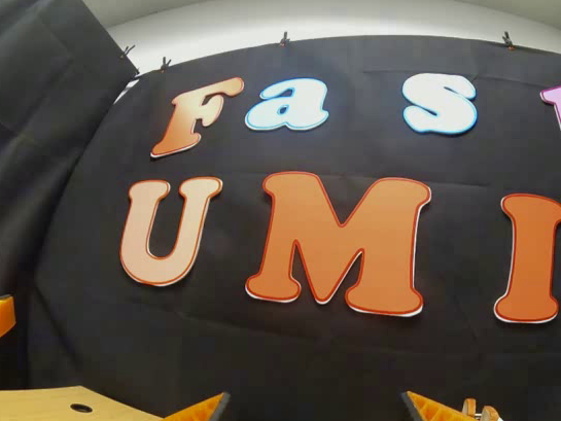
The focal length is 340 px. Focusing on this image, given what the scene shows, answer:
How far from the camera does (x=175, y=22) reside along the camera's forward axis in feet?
5.332

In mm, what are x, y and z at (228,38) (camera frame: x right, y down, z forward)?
(-308, -1069, 1566)

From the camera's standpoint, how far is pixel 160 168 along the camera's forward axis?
0.967m

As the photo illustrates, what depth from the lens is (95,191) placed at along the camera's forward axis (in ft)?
3.350

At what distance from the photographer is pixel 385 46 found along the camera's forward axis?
99.4cm

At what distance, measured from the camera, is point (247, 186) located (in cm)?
80.2

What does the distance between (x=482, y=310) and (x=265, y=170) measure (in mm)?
604

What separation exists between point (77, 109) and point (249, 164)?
95.4 cm

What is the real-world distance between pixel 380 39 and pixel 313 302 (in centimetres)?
105.2

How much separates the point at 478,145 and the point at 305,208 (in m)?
0.442

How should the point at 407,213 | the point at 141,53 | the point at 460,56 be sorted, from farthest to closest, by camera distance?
the point at 141,53 → the point at 460,56 → the point at 407,213

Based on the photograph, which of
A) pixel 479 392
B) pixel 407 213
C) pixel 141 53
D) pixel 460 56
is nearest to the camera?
pixel 479 392

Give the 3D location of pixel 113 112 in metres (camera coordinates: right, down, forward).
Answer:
(-0.767, -0.530, 1.328)

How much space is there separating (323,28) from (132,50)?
120.7 centimetres

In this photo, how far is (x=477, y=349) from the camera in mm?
473

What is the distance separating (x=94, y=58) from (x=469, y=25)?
1.727 meters

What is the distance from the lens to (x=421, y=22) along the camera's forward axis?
116.6 centimetres

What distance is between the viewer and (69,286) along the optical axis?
2.763ft

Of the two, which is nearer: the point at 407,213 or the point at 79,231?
the point at 407,213

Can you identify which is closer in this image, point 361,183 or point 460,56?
point 361,183

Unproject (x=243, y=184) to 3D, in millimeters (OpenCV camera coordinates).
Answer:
(-91, -73, 811)

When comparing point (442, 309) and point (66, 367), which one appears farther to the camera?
point (66, 367)

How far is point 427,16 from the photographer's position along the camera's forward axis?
1.158 meters
